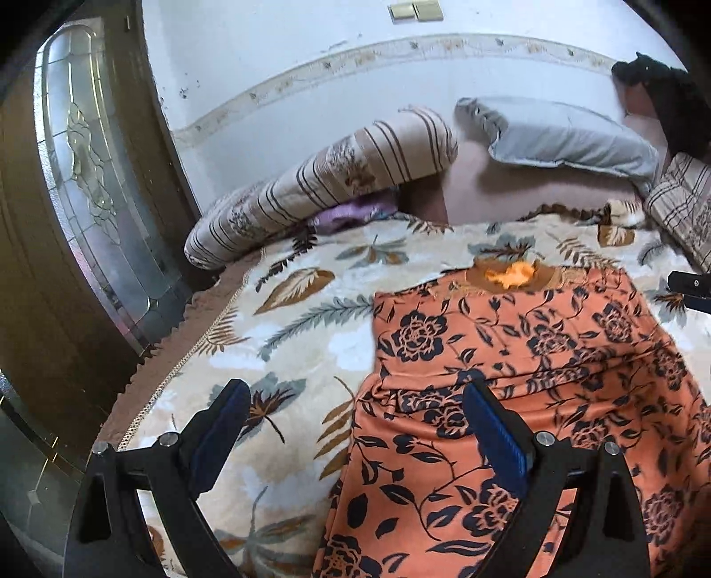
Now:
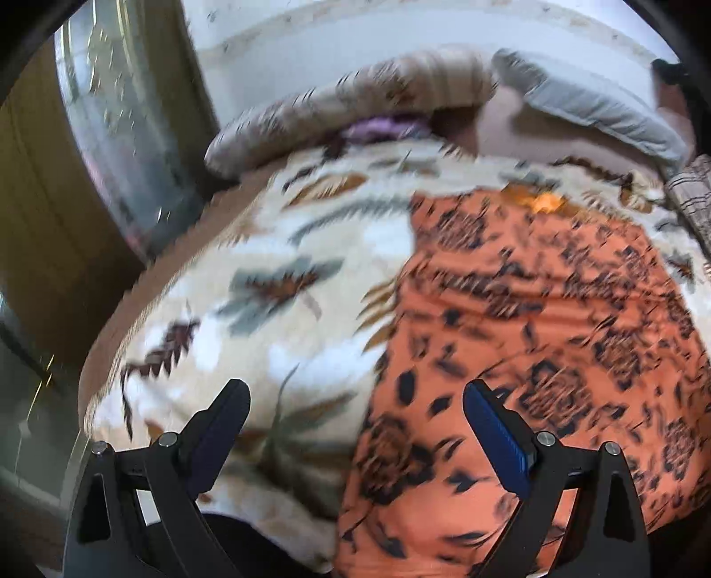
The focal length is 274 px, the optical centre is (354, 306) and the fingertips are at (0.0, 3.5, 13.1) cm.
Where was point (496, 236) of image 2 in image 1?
[457, 337]
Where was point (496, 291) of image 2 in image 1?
[451, 407]
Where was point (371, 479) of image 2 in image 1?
out of view
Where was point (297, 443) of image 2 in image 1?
[269, 551]
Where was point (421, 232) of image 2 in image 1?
[382, 341]
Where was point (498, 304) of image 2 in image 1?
[452, 421]
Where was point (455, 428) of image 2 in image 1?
[400, 546]
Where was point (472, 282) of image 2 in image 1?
[427, 398]
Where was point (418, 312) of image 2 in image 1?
[371, 437]
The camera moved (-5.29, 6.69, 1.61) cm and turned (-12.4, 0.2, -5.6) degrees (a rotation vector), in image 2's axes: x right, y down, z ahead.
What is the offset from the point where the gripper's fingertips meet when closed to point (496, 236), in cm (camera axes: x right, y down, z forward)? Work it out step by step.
Match in image 1: (457, 337)
Lens distortion: too large to triangulate
Depth ≈ 29.4 cm
Right of the camera ≈ 17.3 cm
Down from the camera ≈ -8.5 cm
From the fingertips = (right, down, depth) − fingertips = (17.3, -8.5, 29.4) − (0.0, 3.5, 13.1) = (17.3, -12.0, 16.3) cm
Between the fingers? no
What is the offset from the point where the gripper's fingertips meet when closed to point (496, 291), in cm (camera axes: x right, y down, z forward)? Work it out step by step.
Match in image 1: (451, 407)
Lens distortion: too large to triangulate
Depth ≈ 24.3 cm
Right of the camera ≈ 13.9 cm
Down from the camera ≈ -1.4 cm
From the fingertips = (right, down, depth) − fingertips = (13.9, -1.4, 24.3) − (0.0, 3.5, 13.1) = (13.9, -4.9, 11.2) cm
Between the fingers? no
